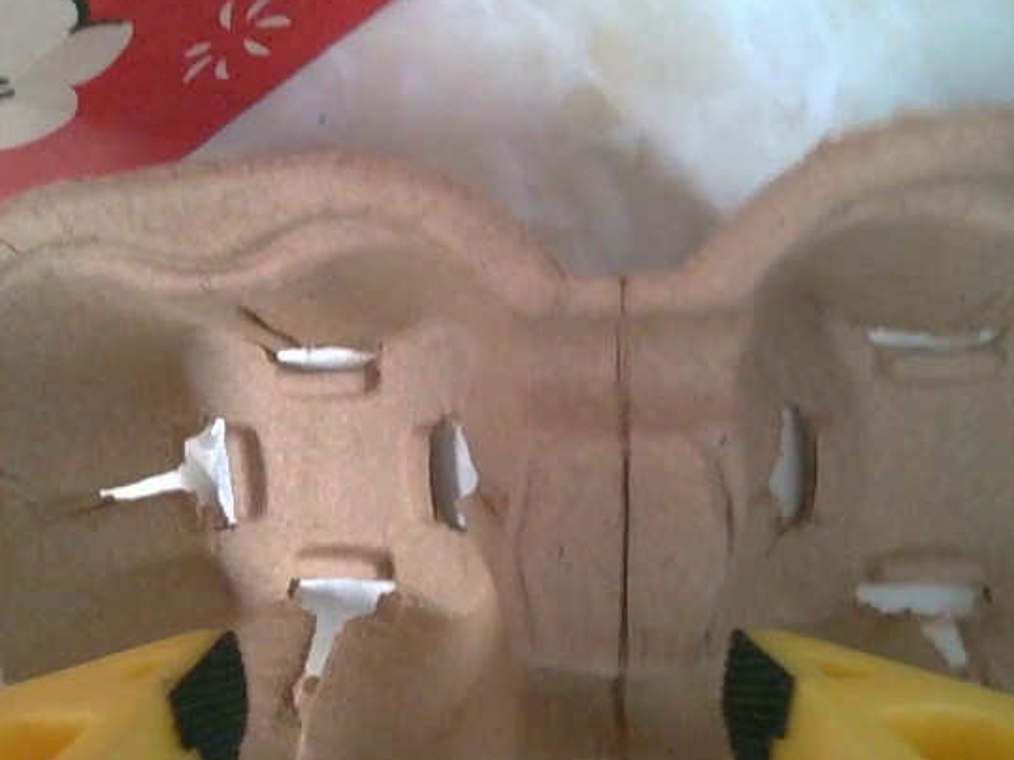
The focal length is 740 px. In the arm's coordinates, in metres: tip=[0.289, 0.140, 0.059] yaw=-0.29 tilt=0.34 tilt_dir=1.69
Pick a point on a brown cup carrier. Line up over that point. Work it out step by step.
Brown cup carrier: pixel (811, 429)
Where the gripper would land: (495, 641)
Error right in the image ≈ 0.052 m
Error up in the image ≈ 0.023 m
Image right, in the arm's axes = (cos(yaw), sin(yaw)) = (cos(-0.29), sin(-0.29)) = (0.958, -0.286)
Image up, in the arm's axes = (-sin(yaw), cos(yaw)) = (0.286, 0.958)
Move = error right * image right + error up * image up = 0.052 * (0.958, -0.286) + 0.023 * (0.286, 0.958) = (0.056, 0.007) m
New position = tip + move = (0.289, 0.140) + (0.056, 0.007) = (0.345, 0.147) m
Length of the move = sqrt(0.056^2 + 0.007^2) = 0.056 m
Lined up to begin with (within 0.02 m)? 0.056 >= 0.02, so no
